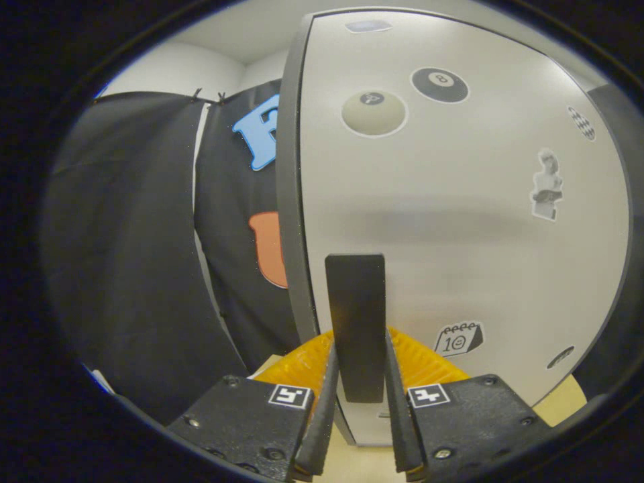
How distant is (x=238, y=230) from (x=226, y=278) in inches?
10.18

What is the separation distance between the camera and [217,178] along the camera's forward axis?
92.7 centimetres

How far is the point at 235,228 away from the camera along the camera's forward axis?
0.93 metres

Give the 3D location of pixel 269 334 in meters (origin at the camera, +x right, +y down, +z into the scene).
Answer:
(-0.252, 0.472, 0.869)

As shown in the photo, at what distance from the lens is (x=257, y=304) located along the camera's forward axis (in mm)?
891

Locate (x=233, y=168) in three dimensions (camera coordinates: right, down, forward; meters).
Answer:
(-0.446, -0.406, 0.939)

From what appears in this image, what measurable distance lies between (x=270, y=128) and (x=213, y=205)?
1.635ft

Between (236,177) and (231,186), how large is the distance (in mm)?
53

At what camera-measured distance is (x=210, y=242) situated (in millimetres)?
941

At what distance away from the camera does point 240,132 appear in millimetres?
924

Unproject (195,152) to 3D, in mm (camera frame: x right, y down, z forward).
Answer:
(-716, -544, 926)

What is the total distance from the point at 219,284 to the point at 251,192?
1.708 ft

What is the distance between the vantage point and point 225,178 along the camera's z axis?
0.93m

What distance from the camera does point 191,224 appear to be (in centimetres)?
95.2

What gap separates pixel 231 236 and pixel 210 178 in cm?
36.2

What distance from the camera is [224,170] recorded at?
930mm

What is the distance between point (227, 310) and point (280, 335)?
12.56 inches

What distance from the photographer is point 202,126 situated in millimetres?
923
